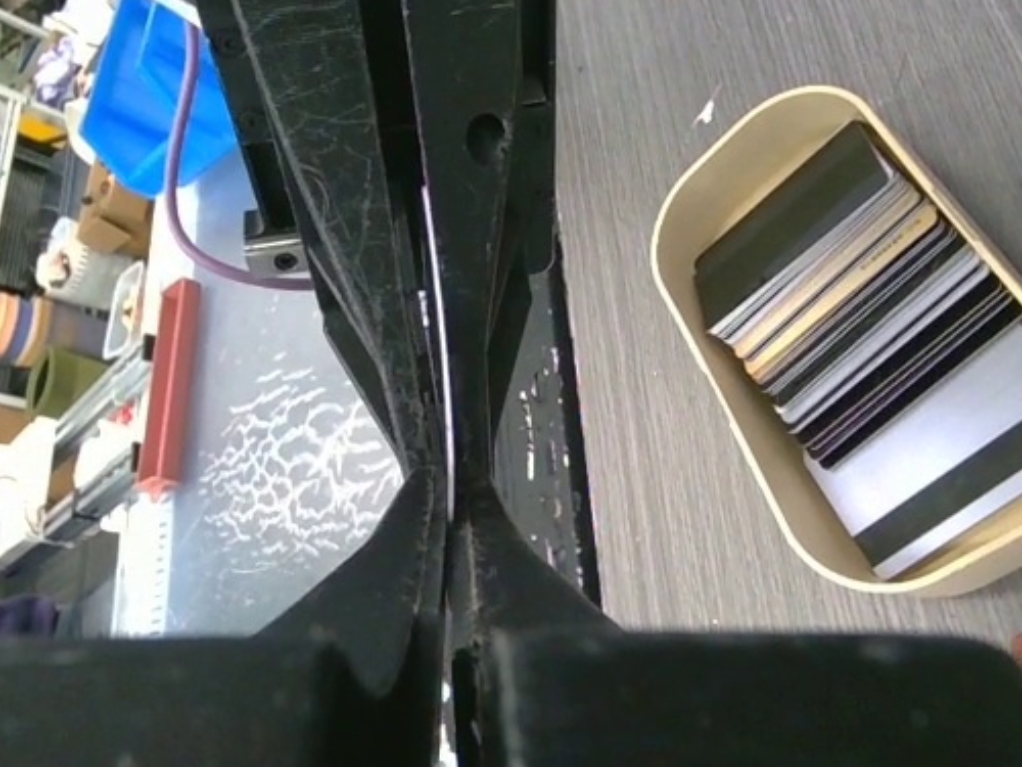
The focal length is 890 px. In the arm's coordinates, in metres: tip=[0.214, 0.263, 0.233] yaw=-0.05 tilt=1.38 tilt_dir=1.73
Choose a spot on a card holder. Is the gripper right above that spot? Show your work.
Card holder: pixel (798, 117)
Spot straight below the gripper: (940, 622)
Offset right in the picture ~ 0.001 m
Offset up in the picture ~ 0.187 m
Picture right, in the arm's axes = (cos(yaw), sin(yaw)) = (cos(-0.05), sin(-0.05)) = (0.999, -0.050)
Picture up, in the arm's axes = (-sin(yaw), cos(yaw)) = (0.050, 0.999)
Move = offset right * picture right + offset up * picture up = 0.001 * (0.999, -0.050) + 0.187 * (0.050, 0.999) = (0.010, 0.187) m
Goal = tip + move = (0.214, 0.263) + (0.010, 0.187) = (0.224, 0.450) m
Distance to move = sqrt(0.010**2 + 0.187**2) = 0.187 m
Lined up (within 0.02 m)? 0.187 >= 0.02, so no
